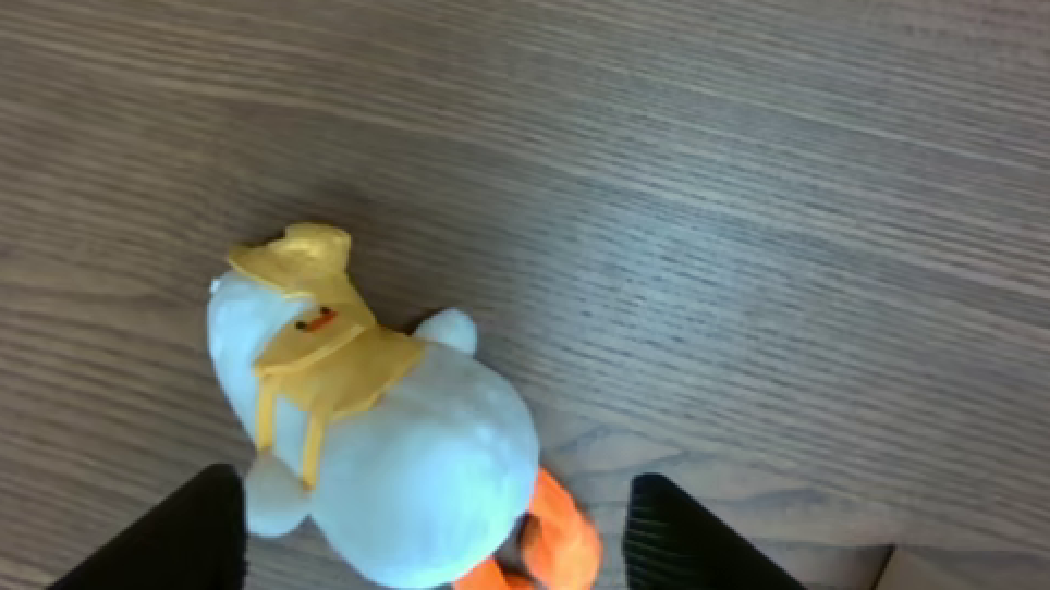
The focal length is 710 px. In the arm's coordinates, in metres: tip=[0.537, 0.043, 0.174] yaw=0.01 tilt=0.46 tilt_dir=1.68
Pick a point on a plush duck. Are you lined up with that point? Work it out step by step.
Plush duck: at (386, 423)
Spot straight below the gripper: (455, 358)
Offset right in the image ≈ -0.019 m
Offset up in the image ≈ -0.016 m
Image right, in the arm's axes = (cos(yaw), sin(yaw)) = (cos(0.01), sin(0.01)) = (1.000, 0.010)
Image up, in the arm's axes = (-sin(yaw), cos(yaw)) = (-0.010, 1.000)
Move = offset right · image right + offset up · image up = -0.019 · (1.000, 0.010) + (-0.016) · (-0.010, 1.000) = (-0.019, -0.016) m
New position = tip + move = (0.537, 0.043) + (-0.019, -0.016) = (0.518, 0.027) m
Length of the move = √((-0.019)² + (-0.016)²) = 0.025 m
Lined up (within 0.02 m)? 0.025 ≥ 0.02, so no
